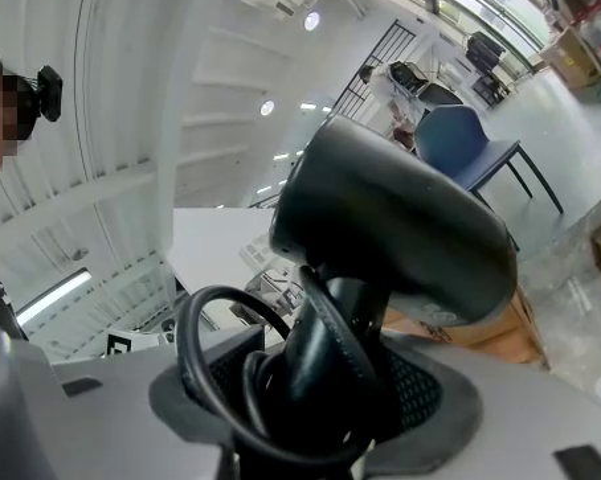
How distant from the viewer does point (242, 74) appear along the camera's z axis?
4904mm

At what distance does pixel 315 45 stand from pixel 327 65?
0.81 metres

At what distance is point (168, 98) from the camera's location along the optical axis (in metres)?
1.22

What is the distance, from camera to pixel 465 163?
3.087 ft

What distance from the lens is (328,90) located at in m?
5.71

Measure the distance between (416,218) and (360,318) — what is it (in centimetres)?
5.9

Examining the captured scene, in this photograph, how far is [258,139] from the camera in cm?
762.8

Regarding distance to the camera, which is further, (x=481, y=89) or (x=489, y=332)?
(x=481, y=89)

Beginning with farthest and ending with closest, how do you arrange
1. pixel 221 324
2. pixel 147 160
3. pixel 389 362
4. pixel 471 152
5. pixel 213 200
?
pixel 213 200, pixel 221 324, pixel 147 160, pixel 471 152, pixel 389 362

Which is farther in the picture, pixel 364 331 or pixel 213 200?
pixel 213 200

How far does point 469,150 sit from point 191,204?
8476 mm

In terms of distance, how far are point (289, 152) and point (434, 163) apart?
861.6 centimetres

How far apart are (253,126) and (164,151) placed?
6.50 metres

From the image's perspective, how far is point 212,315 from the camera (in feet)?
9.15

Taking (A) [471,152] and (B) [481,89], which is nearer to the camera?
(A) [471,152]

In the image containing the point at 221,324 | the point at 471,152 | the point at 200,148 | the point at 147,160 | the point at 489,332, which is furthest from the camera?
the point at 200,148

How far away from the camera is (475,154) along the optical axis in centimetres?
88.7

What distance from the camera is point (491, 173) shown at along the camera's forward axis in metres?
0.66

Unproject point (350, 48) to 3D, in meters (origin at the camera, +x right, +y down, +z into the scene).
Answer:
(1.446, -5.981, 4.596)

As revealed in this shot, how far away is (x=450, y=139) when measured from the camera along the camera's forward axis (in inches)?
37.54

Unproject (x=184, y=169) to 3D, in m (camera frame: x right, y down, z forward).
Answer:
(-4.055, -2.391, 6.266)

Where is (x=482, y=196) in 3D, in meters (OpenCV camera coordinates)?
(0.851, -0.199, 0.715)

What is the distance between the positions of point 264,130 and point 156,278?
21.626ft
